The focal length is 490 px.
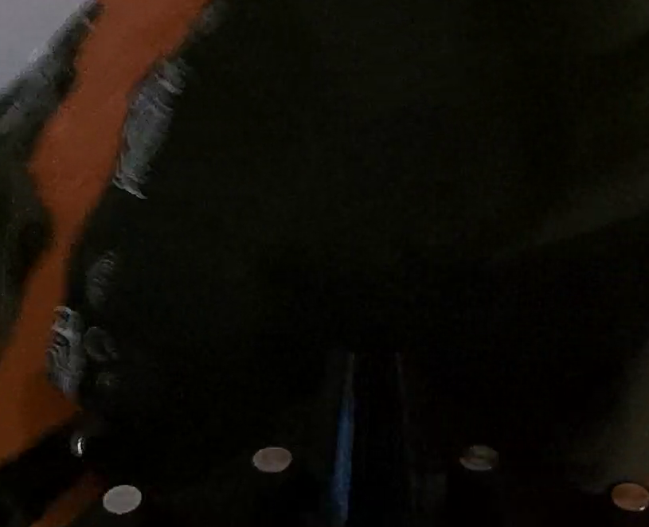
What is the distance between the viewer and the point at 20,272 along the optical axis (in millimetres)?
417

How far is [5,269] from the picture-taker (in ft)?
1.423

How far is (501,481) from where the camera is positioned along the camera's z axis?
7.8 centimetres

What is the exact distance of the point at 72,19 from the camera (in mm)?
753

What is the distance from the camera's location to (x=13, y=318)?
401 millimetres
